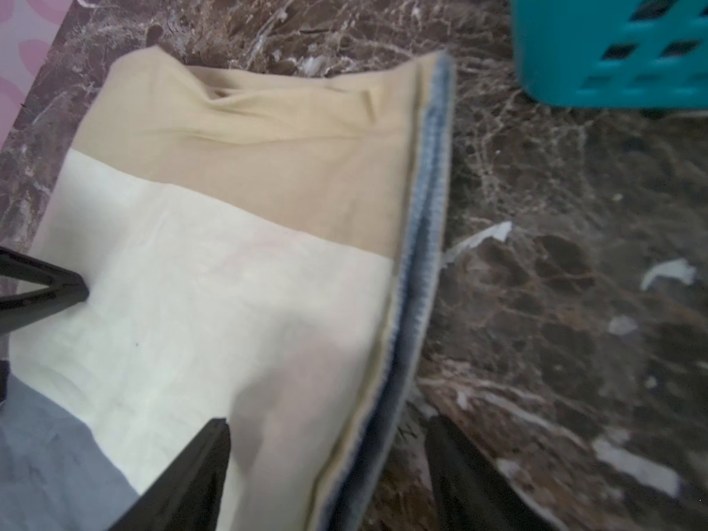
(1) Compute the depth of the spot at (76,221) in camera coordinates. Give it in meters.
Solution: 0.146
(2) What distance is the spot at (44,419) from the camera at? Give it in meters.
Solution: 0.129
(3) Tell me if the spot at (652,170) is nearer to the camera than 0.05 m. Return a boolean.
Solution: False
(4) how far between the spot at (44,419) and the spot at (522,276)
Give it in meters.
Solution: 0.218
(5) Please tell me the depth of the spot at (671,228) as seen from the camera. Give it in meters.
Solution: 0.099
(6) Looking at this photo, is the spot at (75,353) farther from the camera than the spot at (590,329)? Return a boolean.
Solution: True
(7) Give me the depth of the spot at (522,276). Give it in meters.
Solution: 0.106
